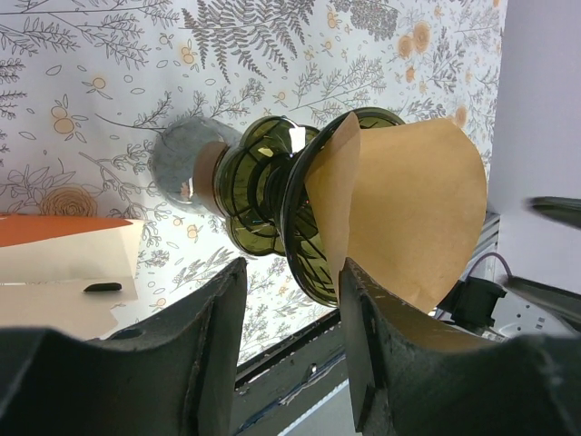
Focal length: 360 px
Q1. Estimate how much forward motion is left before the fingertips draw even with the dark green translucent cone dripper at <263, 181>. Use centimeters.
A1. 7.8

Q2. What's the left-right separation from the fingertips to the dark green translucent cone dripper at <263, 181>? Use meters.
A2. 0.018 to the left

